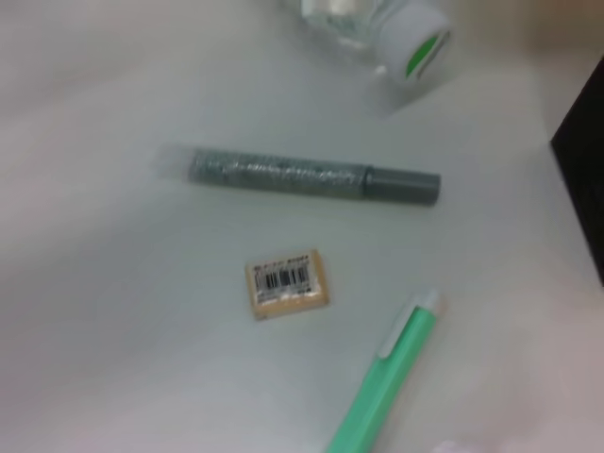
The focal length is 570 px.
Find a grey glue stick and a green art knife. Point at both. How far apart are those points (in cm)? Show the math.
Grey glue stick: pixel (311, 176), depth: about 25.1 cm
Green art knife: pixel (387, 387), depth: about 21.6 cm
Difference in the image plane: about 8.8 cm
Depth difference = 25.1 - 21.6 = 3.5 cm
Straight-line distance = sqrt(difference in the image plane^2 + depth difference^2) = sqrt(8.8^2 + 3.5^2) = 9.5 cm
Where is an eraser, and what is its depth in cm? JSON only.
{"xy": [288, 284], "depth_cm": 23.3}
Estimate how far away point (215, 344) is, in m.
0.238
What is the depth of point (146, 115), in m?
0.281
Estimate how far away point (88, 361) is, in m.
0.240
